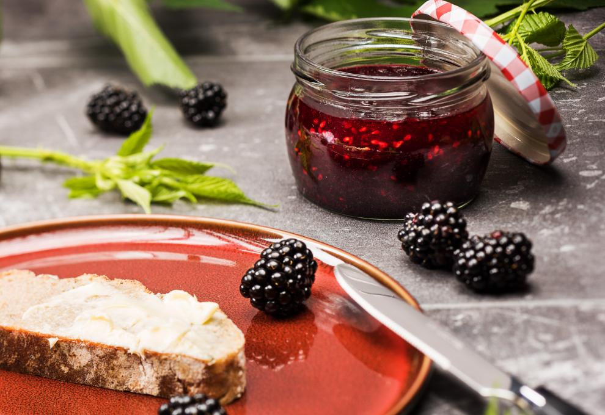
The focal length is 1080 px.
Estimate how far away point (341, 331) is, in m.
0.347
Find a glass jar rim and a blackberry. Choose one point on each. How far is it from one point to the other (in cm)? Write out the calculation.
Glass jar rim: at (365, 77), depth: about 37.0 cm
Blackberry: at (494, 262), depth: about 33.7 cm
Difference in the image plane: about 7.2 cm
Depth difference = 37.0 - 33.7 = 3.3 cm
Distance = sqrt(difference in the image plane^2 + depth difference^2) = sqrt(7.2^2 + 3.3^2) = 7.9 cm
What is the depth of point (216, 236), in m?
0.396
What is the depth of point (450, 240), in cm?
35.5
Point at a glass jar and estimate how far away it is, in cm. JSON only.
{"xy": [388, 117], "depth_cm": 37.4}
